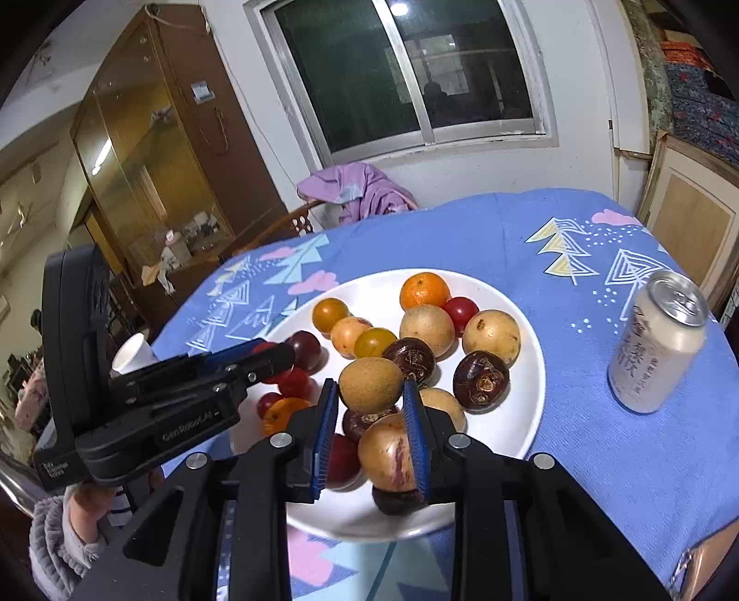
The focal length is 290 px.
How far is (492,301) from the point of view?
0.752ft

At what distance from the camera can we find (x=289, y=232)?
115.0 centimetres

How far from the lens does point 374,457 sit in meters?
0.13

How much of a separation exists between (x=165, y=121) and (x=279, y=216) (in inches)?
31.49

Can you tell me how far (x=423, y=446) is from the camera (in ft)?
0.25

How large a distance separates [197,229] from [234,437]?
1.66m

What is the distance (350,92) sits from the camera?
3.509ft

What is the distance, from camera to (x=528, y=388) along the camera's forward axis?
0.532 feet

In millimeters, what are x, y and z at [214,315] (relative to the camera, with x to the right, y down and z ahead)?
(-283, 1, 456)

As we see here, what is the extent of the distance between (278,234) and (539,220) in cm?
102.5

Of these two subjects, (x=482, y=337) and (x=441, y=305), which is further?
(x=441, y=305)

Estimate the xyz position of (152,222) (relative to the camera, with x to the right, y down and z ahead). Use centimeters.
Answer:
(-135.9, -57.6, 130.5)

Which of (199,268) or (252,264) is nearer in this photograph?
(252,264)

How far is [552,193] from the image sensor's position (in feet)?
1.26

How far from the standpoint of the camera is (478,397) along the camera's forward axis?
0.17 m

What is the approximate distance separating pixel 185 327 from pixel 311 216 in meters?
1.05

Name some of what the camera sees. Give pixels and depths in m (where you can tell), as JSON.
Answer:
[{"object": "white plate", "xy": [522, 416], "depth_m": 0.149}, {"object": "silver drink can", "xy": [656, 342]}, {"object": "paper cup", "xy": [134, 354], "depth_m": 0.287}, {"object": "brown round fruit", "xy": [371, 385], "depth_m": 0.119}]

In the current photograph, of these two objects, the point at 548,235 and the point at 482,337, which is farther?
the point at 548,235
